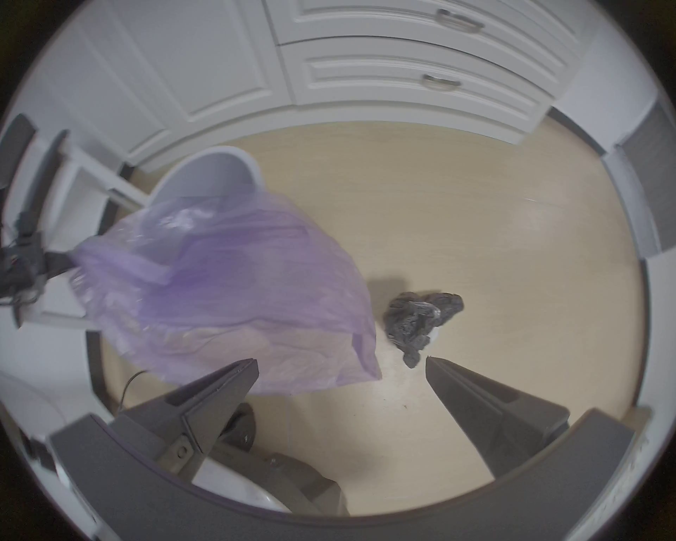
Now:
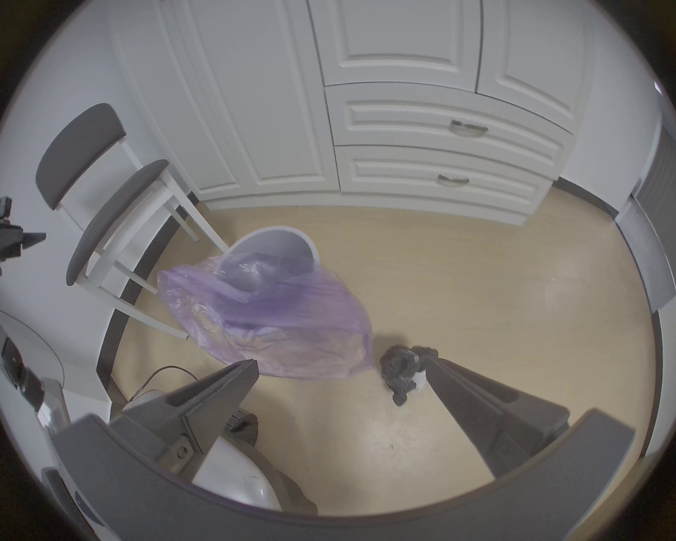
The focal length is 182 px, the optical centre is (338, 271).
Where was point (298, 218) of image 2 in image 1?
[246, 151]
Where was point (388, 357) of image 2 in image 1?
[395, 314]
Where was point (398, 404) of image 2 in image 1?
[409, 364]
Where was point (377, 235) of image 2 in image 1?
[350, 153]
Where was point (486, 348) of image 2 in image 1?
[495, 281]
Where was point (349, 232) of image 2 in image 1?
[313, 155]
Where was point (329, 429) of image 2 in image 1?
[330, 401]
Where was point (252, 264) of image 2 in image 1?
[178, 214]
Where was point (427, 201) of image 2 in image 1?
[408, 109]
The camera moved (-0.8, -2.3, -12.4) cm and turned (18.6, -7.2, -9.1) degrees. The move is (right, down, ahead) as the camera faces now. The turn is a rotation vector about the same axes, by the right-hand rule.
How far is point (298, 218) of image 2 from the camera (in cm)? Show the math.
Match in image 1: (246, 151)
Lens distortion: too large to triangulate
Depth by eye ≈ 74.1 cm
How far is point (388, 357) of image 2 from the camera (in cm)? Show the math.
Match in image 1: (395, 314)
Lens distortion: too large to triangulate
Depth by eye ≈ 30.3 cm
